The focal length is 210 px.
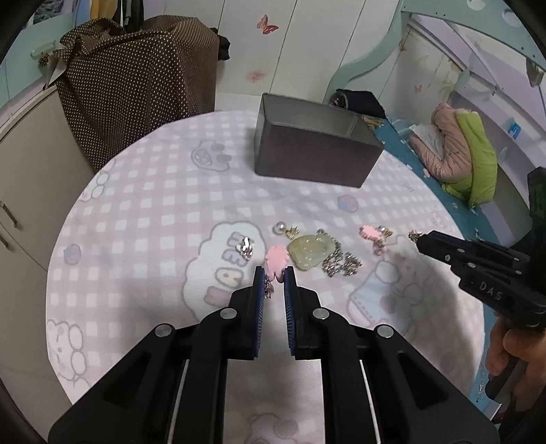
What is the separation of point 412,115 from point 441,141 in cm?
53.8

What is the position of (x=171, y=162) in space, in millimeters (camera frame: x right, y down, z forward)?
(-119, -70, 221)

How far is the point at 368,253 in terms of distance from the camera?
0.20 m

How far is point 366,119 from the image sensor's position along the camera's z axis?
1087 mm

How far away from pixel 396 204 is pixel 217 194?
0.24m

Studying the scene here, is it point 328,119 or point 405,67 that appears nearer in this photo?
point 328,119

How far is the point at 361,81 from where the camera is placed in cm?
112.6

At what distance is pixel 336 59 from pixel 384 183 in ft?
4.07

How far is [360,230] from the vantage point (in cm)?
21.6

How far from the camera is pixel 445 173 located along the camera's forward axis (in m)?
0.91

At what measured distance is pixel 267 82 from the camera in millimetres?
1130

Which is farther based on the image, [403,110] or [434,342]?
[403,110]

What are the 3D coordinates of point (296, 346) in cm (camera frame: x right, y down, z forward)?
(0.8, 4.1, 6.1)

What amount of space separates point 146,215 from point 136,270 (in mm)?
56

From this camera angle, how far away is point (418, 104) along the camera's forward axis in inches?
48.41

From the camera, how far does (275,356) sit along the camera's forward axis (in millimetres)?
127

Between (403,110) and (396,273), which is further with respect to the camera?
(403,110)

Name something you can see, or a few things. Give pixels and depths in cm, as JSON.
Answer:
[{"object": "checked worktop", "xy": [153, 212], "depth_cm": 17.7}, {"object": "silver clip", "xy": [246, 246], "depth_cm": 17.7}, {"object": "dark grey box", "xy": [316, 155], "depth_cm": 21.6}, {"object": "pale green pendant", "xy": [309, 251], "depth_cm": 18.0}, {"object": "pink flower charm", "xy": [276, 259], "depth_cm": 16.7}, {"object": "pearl earring", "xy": [279, 228], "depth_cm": 19.6}]
